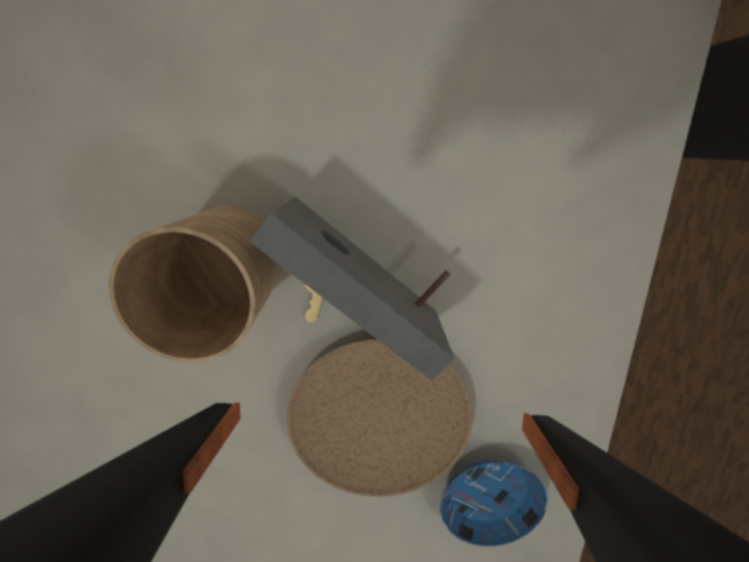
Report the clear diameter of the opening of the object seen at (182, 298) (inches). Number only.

2.8

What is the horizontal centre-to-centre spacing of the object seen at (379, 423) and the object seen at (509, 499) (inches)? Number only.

4.9

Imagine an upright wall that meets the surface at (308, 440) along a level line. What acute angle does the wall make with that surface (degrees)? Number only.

67

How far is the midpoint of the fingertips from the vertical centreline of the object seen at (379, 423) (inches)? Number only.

5.1

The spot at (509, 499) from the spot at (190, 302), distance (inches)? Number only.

12.3

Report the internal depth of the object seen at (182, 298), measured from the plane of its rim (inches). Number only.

3.1

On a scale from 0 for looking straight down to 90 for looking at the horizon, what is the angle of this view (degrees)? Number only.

18

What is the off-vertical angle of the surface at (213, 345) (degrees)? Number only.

1

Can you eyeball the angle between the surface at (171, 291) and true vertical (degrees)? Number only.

1

